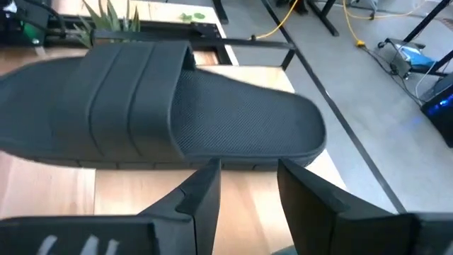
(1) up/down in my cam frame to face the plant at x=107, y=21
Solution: up
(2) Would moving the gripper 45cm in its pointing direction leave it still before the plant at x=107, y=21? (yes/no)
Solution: no
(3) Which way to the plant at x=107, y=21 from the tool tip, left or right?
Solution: left
